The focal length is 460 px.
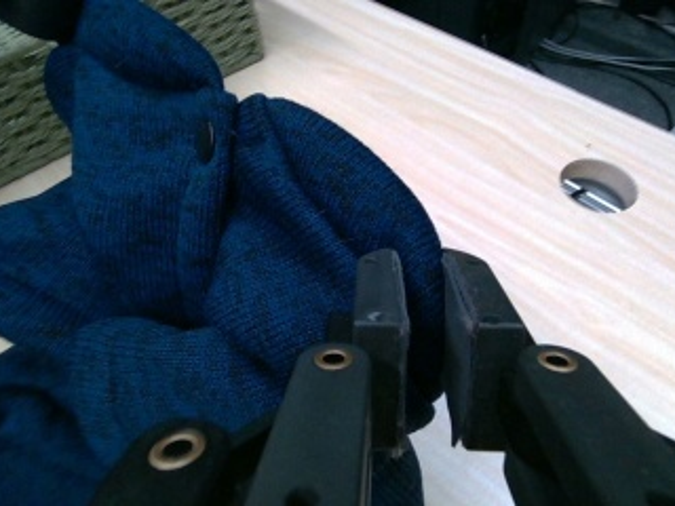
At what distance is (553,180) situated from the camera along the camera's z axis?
29.7 cm

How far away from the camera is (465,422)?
0.08 meters

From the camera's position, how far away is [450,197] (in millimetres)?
294

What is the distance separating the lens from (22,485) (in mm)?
162

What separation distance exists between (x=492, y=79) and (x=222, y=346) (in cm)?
34.8

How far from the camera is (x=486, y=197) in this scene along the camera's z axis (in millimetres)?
292

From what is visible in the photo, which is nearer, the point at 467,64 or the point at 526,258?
the point at 526,258

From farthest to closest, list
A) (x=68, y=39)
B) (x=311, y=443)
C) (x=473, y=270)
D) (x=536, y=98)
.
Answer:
(x=536, y=98)
(x=68, y=39)
(x=473, y=270)
(x=311, y=443)

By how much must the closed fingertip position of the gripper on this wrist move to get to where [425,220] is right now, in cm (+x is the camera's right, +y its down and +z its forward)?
(0.1, -1.3, -1.6)

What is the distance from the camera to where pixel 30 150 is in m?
0.32

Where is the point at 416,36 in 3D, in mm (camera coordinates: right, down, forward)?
(72, -197, 411)

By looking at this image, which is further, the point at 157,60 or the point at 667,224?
the point at 667,224

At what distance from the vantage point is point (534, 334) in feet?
0.77

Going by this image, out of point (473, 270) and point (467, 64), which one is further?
point (467, 64)

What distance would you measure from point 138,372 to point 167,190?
0.04m

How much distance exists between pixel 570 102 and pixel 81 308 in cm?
35.6

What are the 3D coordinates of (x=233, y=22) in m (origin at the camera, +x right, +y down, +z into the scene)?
(-0.081, -0.182, 0.366)

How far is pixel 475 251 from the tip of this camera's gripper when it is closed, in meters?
0.17

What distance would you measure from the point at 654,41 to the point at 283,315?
6.643ft

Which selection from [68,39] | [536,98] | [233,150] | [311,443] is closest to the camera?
[311,443]

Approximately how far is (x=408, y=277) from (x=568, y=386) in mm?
41

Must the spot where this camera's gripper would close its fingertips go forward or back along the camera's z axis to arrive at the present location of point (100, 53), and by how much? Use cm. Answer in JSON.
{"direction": "forward", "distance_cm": 2.3}

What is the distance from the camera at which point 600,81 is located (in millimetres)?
1455

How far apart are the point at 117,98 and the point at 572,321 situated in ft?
0.75

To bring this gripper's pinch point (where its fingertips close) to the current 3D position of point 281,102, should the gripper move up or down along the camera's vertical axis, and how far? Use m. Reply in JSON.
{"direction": "up", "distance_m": 0.039}

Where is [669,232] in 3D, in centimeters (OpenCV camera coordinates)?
(20.3, -1.2, 26.4)

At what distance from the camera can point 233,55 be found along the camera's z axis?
0.38 m
